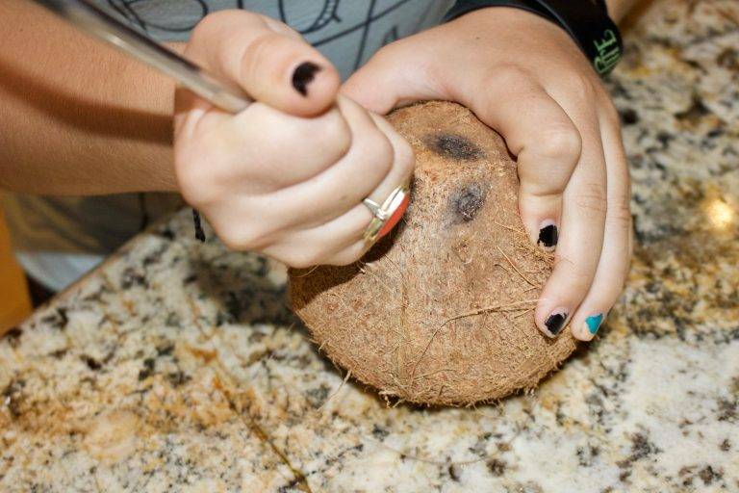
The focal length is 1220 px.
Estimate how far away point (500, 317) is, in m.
0.490
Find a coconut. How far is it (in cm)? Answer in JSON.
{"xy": [440, 278], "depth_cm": 48.5}
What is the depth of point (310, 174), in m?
0.403
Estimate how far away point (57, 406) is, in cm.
55.1
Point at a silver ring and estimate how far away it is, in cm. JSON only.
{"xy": [384, 211], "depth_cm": 43.3}
